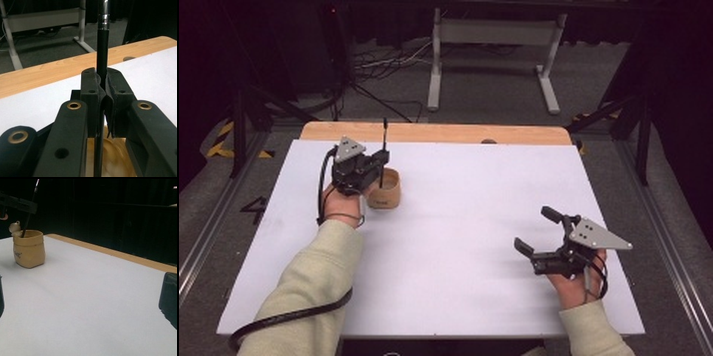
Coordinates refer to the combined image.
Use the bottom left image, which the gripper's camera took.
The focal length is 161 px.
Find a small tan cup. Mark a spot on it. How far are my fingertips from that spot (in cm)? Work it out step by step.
Where the fingertips would meet: at (78, 276), depth ≈ 11.2 cm
Small tan cup: at (29, 249), depth ≈ 37.3 cm
Forward = object depth − fingertip depth = 37.3 − 11.2 = 26.1 cm
Right of the fingertips ≈ -9.5 cm
Down from the fingertips ≈ -4.8 cm
Distance = √(forward² + right² + down²) = √(26.1² + (-9.5)² + (-4.8)²) = 28.2 cm
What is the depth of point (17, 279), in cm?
34.5
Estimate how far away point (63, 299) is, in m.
0.281
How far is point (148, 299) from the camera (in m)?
0.280
